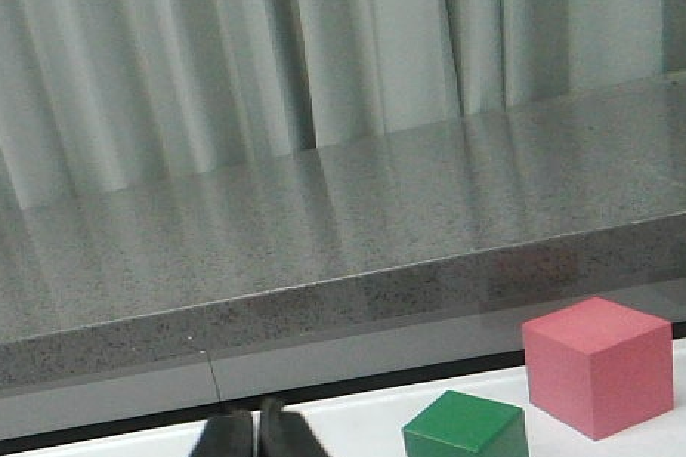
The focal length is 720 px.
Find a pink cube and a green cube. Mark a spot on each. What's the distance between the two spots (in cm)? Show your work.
Pink cube: at (599, 366), depth ≈ 43.2 cm
Green cube: at (466, 456), depth ≈ 38.7 cm
Gap across the image ≈ 10.1 cm
Depth gap = 43.2 − 38.7 = 4.5 cm
Distance = √(gap across the image² + depth gap²) = √(10.1² + 4.5²) = 11.1 cm
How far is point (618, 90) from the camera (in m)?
1.030
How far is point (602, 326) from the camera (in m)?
0.454
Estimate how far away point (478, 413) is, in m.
0.413
